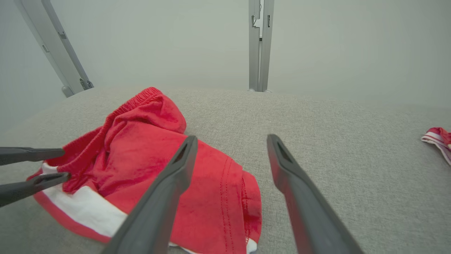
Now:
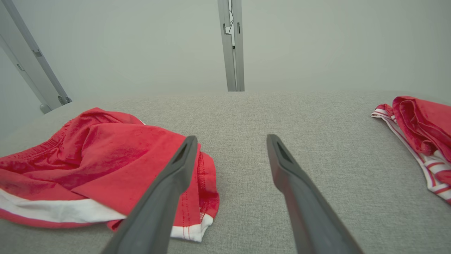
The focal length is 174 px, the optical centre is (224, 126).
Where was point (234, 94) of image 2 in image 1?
[259, 96]
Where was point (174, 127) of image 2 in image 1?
[194, 131]
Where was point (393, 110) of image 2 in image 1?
[450, 137]
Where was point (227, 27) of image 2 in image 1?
[256, 20]
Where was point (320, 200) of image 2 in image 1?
on the gripper
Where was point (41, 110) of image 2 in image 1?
[63, 92]
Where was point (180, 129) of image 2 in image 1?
[201, 133]
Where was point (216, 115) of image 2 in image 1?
[240, 120]
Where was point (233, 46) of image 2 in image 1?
[260, 38]
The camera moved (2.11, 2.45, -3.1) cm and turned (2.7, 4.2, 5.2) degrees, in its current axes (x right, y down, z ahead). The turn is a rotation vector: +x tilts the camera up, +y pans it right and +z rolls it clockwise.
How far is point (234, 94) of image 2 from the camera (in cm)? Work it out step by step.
In image 1: (259, 96)
Lens distortion: small
Without the rotation = (259, 96) rotated by (-2.7, -4.2, -5.2) degrees = (243, 102)
Shift in x = 243 − 234 = 9 px, too small to triangulate
Depth by eye ≈ 44.2 cm
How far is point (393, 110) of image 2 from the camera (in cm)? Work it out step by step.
In image 1: (450, 137)
Lens distortion: too large to triangulate
Depth by eye ≈ 26.3 cm
